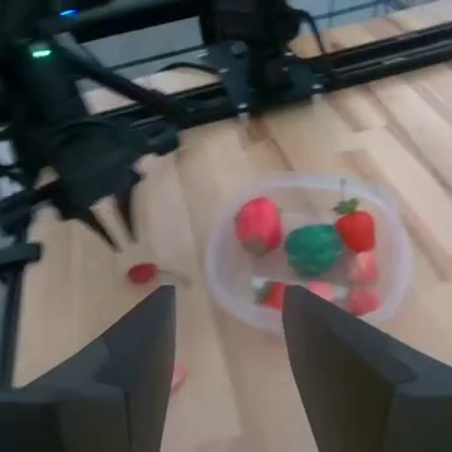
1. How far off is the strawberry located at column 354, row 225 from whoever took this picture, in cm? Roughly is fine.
38 cm
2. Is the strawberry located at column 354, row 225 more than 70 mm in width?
No
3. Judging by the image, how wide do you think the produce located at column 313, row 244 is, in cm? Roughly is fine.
5 cm
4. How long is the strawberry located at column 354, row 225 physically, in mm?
51 mm
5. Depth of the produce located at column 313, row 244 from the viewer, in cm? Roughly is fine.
36 cm
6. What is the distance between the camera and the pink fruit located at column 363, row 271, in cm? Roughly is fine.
37 cm
